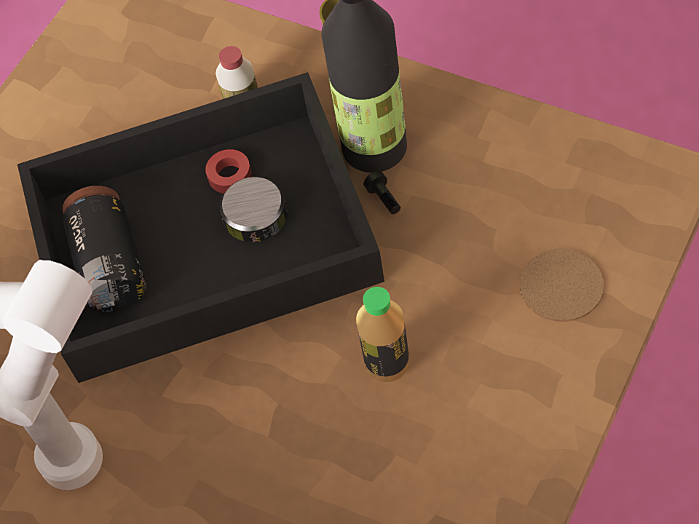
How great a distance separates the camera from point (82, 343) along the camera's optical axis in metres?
1.603

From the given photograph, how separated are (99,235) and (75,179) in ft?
0.508

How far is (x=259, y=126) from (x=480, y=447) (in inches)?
21.73

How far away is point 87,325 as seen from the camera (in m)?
1.699

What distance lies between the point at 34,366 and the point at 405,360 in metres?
0.481

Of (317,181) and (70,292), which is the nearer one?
(70,292)

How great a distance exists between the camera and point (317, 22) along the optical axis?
307.6 cm

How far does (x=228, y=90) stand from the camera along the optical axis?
1796mm

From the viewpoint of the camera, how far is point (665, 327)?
2.580 m

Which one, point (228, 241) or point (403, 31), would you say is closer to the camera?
point (228, 241)

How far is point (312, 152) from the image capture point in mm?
1806

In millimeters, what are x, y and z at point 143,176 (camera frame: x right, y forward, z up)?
(-277, 1813, 115)

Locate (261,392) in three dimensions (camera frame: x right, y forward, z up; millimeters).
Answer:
(-107, 1628, -158)

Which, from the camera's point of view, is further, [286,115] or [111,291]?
[286,115]

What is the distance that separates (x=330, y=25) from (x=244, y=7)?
40.7 centimetres

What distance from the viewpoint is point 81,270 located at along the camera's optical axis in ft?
5.450

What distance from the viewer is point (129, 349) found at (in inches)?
64.34
